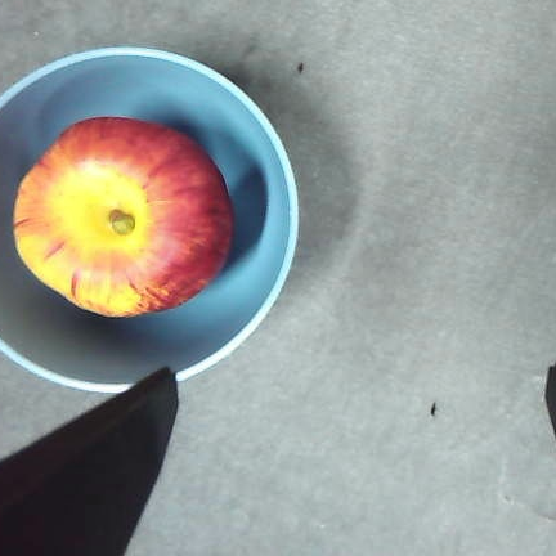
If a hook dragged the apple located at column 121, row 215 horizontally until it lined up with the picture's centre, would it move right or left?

right

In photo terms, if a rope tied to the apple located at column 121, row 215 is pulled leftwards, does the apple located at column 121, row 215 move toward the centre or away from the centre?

away from the centre

